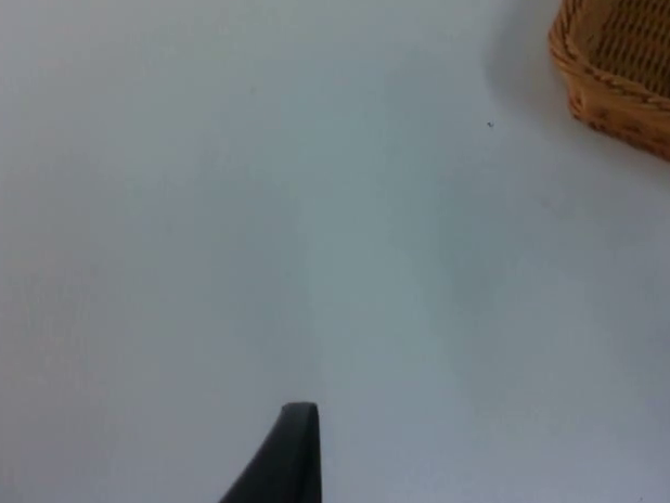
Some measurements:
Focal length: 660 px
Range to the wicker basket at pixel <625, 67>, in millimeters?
441 mm
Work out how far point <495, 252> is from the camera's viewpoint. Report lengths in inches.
15.9 in
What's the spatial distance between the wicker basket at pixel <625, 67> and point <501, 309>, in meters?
0.187 m
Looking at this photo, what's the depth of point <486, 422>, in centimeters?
36.6 cm
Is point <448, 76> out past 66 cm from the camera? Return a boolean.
False
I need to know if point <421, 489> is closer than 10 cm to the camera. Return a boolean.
False
